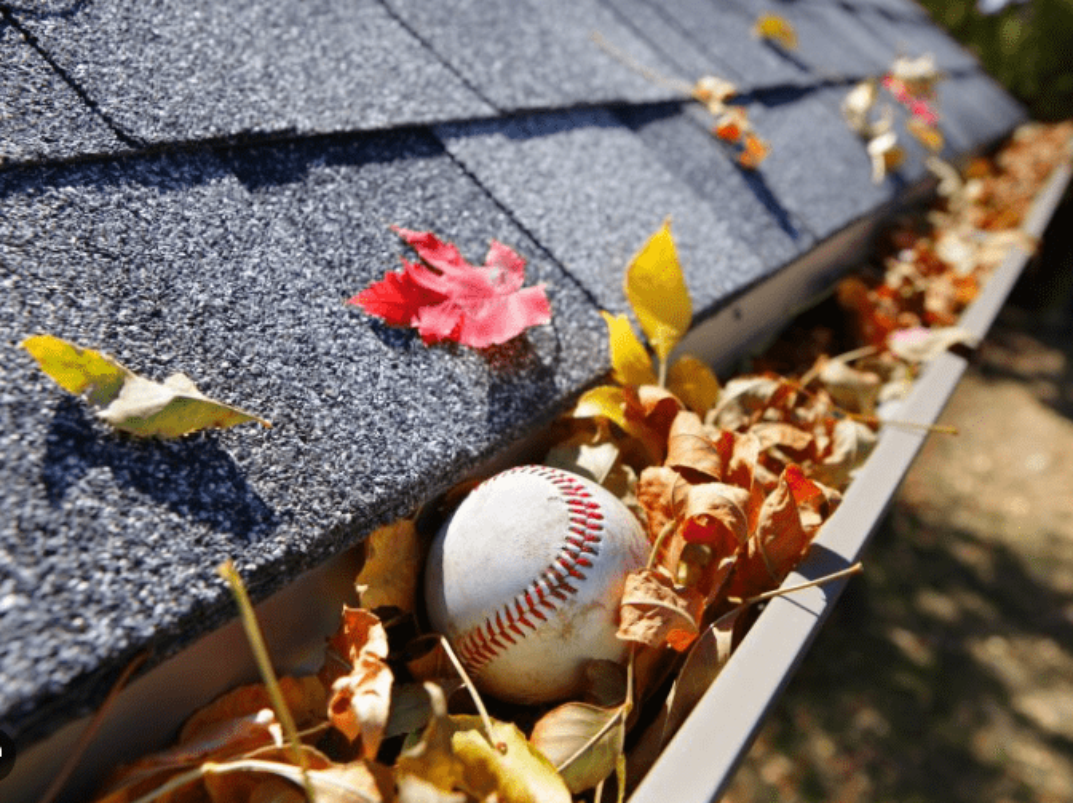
(1) Is the dried leaf seen at (131, 393) more distant from the camera than 400 mm?
Solution: No
(2) 600 mm — is the baseball seen at (534, 581) closer than that to the camera?
Solution: Yes
(3) Is the spot at pixel (765, 661) more in the foreground than the spot at pixel (566, 320)?
Solution: Yes
(4) The spot at pixel (586, 601) or the spot at pixel (102, 593): which one is farther away from the camera?
Solution: spot at pixel (586, 601)
(5) camera to the red maple leaf seen at (457, 294) distance pls
Measure in millimeters. No need to be exact.
Solution: 424
